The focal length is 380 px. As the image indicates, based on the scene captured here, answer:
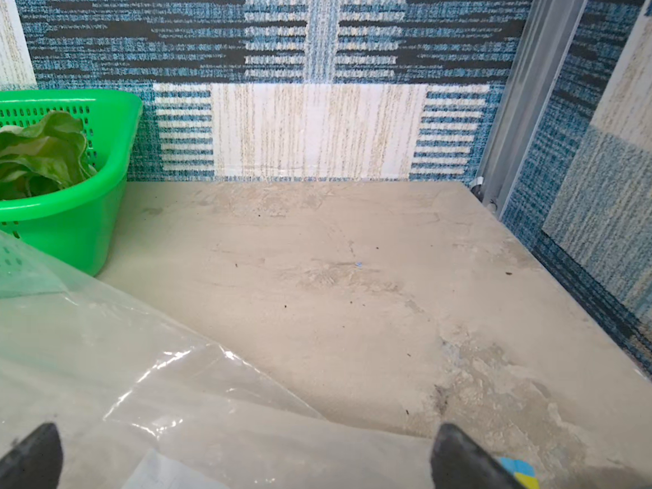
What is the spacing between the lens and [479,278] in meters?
0.370

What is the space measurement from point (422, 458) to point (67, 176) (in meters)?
0.303

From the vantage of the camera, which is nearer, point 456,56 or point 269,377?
point 269,377

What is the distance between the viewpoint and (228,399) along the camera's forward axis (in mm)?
235

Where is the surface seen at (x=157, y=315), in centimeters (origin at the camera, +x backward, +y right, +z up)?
(-27.9, -13.4, -5.2)

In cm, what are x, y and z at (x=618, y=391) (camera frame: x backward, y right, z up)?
(-29.0, 18.2, -8.8)

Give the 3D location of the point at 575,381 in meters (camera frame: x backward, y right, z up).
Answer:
(-0.292, 0.159, -0.084)

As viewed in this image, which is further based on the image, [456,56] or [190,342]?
[456,56]

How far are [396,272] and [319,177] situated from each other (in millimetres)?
189

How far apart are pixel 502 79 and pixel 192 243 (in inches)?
15.07

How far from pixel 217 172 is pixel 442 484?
444mm

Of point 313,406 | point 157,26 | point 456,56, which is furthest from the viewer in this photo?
point 456,56

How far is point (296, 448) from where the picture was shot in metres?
0.220

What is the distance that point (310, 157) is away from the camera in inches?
19.16

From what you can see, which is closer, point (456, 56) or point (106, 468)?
point (106, 468)

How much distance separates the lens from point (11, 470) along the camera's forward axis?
6.6cm

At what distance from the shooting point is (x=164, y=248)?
0.344m

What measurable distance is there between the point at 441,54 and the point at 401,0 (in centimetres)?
7.1

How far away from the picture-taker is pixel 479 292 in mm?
354

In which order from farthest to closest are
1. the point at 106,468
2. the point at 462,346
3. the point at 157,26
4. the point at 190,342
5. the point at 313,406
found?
the point at 157,26
the point at 462,346
the point at 190,342
the point at 313,406
the point at 106,468

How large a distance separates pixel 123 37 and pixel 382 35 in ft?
0.947

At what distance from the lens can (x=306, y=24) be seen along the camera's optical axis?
1.343 feet

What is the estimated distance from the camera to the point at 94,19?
0.373 m
